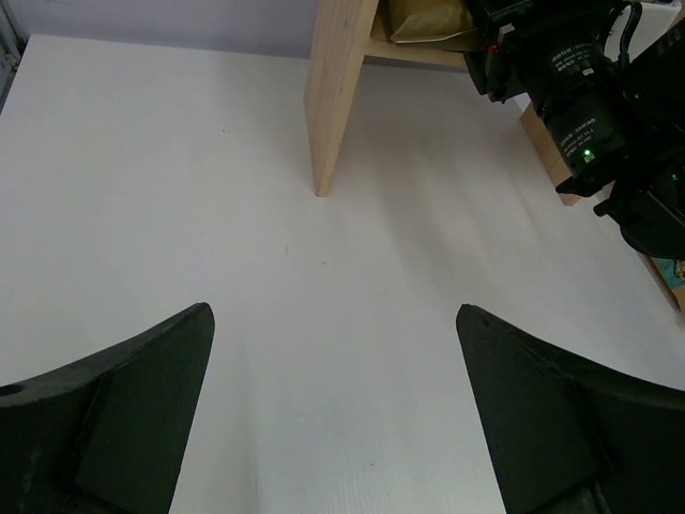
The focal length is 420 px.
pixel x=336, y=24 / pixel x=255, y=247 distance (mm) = 254
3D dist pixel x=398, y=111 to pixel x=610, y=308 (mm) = 421
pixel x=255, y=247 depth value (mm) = 481
